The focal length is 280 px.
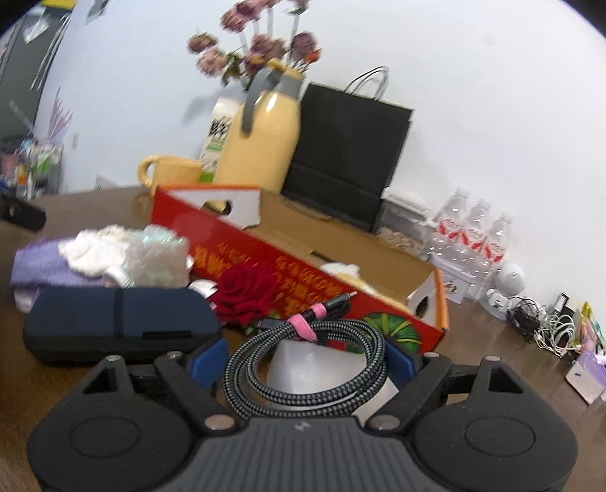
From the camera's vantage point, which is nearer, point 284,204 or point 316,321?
point 316,321

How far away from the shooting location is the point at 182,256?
0.21 meters

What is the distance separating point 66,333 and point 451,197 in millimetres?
705

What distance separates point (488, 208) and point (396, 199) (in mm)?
256

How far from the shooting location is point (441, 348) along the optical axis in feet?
1.06

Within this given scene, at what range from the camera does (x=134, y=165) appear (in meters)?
0.91

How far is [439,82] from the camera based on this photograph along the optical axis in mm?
515

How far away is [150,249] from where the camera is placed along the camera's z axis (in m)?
0.19

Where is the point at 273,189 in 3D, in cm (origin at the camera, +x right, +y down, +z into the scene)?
(-5.8, -16.2, 51.9)

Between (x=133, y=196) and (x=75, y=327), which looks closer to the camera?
(x=75, y=327)

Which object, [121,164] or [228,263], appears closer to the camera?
[228,263]

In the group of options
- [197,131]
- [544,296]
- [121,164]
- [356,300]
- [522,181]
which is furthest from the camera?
[121,164]

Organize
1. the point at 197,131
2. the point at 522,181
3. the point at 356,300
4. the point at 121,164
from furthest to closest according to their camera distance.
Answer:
the point at 121,164
the point at 197,131
the point at 522,181
the point at 356,300

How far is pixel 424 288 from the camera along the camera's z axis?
0.37 m

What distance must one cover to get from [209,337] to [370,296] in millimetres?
118

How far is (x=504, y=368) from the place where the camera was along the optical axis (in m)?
0.07

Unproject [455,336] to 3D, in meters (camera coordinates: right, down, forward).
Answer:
(0.226, 0.094, 0.369)

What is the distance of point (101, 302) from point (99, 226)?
0.22 meters

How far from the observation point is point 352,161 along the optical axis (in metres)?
0.55

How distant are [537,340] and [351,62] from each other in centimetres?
83.7

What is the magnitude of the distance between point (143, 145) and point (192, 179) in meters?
0.65

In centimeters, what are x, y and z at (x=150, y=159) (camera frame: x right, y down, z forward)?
(-30.4, -22.7, 46.7)

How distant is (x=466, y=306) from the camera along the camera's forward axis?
0.52 metres
